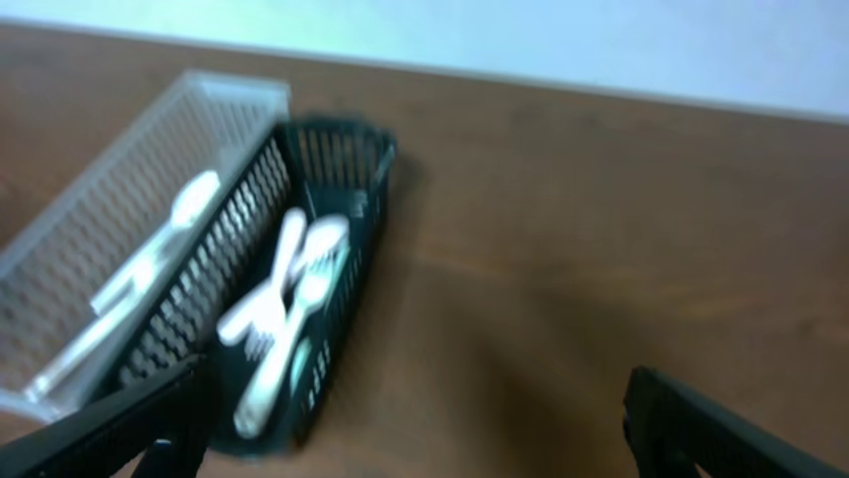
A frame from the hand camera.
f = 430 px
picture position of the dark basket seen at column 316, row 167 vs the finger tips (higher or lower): higher
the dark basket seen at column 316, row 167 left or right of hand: left
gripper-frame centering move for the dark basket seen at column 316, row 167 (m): left 0.11, then down 0.05
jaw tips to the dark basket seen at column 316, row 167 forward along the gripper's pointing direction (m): 0.37
